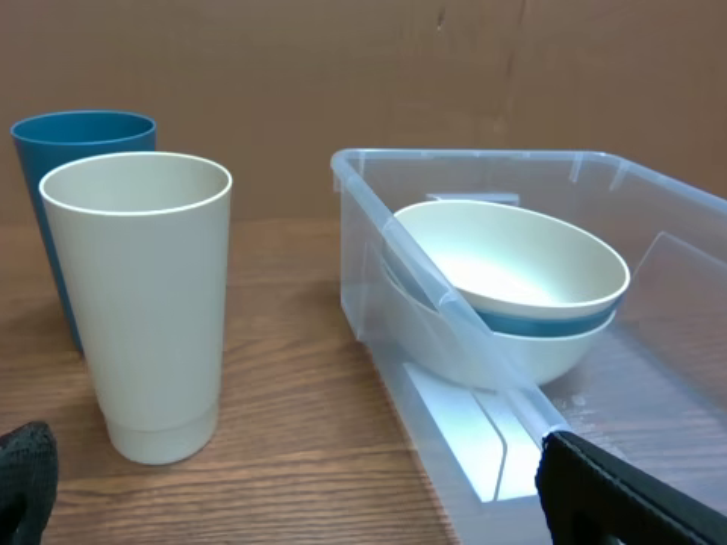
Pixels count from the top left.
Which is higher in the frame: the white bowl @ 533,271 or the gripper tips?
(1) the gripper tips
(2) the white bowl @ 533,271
(2) the white bowl @ 533,271
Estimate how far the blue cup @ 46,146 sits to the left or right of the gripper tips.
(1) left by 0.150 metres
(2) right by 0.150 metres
(1) left by 0.150 metres
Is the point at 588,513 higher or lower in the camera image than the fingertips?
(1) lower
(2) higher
(1) lower
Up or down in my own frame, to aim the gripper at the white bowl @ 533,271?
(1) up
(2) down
(2) down
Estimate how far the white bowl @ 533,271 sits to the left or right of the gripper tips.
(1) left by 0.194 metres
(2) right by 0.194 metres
(2) right by 0.194 metres
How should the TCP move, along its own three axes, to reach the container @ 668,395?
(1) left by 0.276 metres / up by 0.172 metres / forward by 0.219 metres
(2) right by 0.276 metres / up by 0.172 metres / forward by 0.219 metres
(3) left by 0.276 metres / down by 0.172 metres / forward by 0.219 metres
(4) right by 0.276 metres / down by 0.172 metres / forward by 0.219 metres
(4) right by 0.276 metres / down by 0.172 metres / forward by 0.219 metres
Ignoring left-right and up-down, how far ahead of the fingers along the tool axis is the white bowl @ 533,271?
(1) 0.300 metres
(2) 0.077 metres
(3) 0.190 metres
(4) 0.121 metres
(1) 0.300 metres
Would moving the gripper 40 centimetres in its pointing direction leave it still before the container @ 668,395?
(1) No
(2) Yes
(1) No
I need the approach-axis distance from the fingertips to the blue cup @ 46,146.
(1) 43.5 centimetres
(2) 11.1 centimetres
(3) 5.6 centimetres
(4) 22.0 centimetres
(4) 22.0 centimetres
